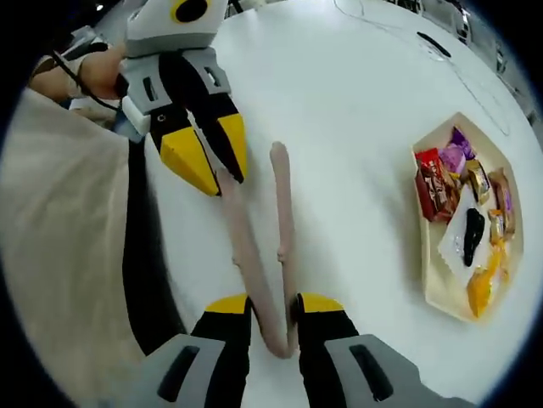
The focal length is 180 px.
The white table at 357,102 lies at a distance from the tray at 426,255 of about 16.7 centimeters.
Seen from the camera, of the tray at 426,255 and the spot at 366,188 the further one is the spot at 366,188.
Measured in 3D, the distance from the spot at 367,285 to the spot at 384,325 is 4.4 centimeters.
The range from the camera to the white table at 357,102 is 15.8 centimeters.
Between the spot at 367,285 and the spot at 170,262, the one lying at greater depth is the spot at 170,262.
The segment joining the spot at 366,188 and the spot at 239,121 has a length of 11.4 centimeters.
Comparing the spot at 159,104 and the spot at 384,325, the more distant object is the spot at 384,325.
